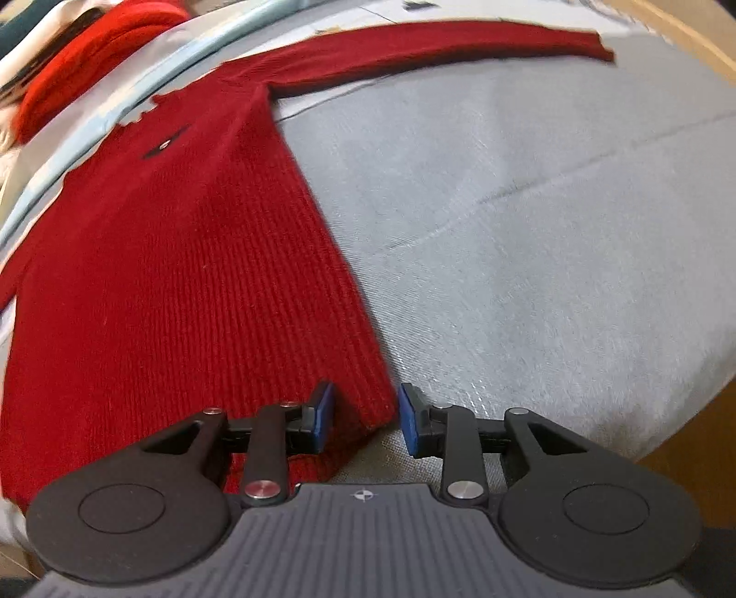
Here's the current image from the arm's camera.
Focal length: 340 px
Query: Estimate the camera's range to the spot at pixel (411,305).
Result: 0.193 meters
Query: What's the distance to the grey quilted spread at (528,229) from the camera position?
Result: 0.194 meters
Query: Which has the larger depth value, the spot at pixel (336,221) or the spot at pixel (269,92)?
Result: the spot at pixel (269,92)
Query: is the camera less than 0.1 meters away from the spot at pixel (186,202)
Result: no
Query: What's the z-distance of the spot at pixel (650,333) from the camera?
Result: 0.149 meters
Query: Is the spot at pixel (397,477) nearer than 0.059 meters to the camera or not?
Result: no
Query: So how far away from us is the spot at pixel (287,256) in this picture?
Result: 0.213 meters
